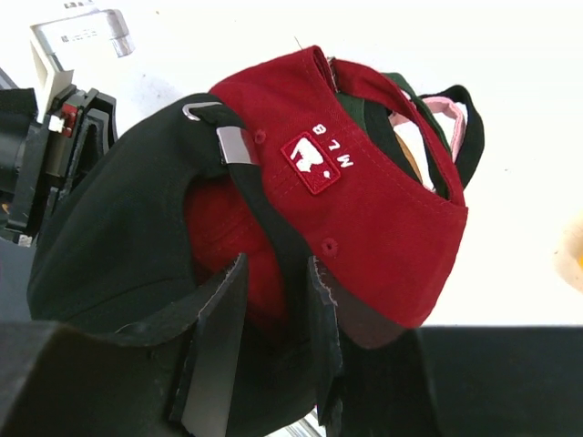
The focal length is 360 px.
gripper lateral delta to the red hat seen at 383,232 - 2.0 inches right
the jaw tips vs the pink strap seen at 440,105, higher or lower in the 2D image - lower
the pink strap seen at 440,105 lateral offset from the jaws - 3.6 inches right
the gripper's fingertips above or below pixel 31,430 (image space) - above
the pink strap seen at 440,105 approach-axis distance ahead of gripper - 3.9 inches
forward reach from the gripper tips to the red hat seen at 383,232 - 0.9 inches
